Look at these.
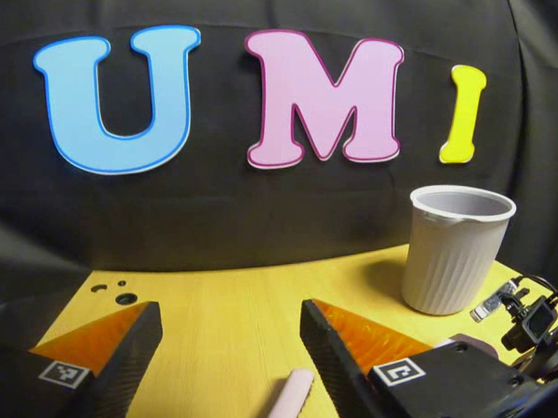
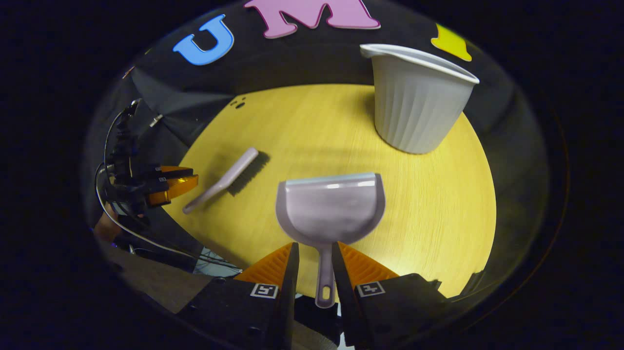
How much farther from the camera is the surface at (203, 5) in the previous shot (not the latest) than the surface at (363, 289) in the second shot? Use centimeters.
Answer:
33
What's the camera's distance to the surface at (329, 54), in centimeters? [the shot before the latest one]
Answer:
49
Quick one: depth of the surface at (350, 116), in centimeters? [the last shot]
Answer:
36
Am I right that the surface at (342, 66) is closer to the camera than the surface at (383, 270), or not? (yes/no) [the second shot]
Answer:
No
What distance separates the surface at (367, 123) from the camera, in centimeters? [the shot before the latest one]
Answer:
56
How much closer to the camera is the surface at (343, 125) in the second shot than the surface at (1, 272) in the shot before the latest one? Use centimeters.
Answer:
12
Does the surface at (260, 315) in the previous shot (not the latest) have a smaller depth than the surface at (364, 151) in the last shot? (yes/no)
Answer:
No
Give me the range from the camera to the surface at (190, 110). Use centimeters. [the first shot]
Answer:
47
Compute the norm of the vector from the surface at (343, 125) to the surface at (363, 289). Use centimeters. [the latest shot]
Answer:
36
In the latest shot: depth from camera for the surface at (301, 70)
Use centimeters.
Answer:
43
